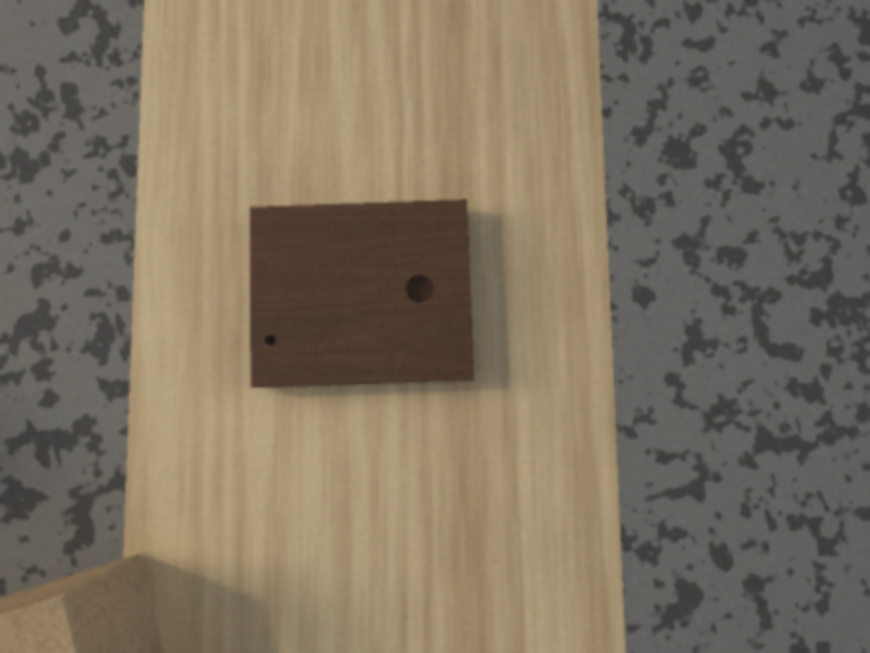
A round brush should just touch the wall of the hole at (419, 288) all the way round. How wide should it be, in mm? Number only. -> 11
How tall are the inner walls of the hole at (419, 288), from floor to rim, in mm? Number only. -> 5
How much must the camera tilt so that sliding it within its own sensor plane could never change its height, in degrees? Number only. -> 6
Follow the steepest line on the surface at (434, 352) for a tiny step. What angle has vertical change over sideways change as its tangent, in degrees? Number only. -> 0
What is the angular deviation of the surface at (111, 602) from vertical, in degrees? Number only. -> 0
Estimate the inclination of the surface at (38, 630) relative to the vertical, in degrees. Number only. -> 90
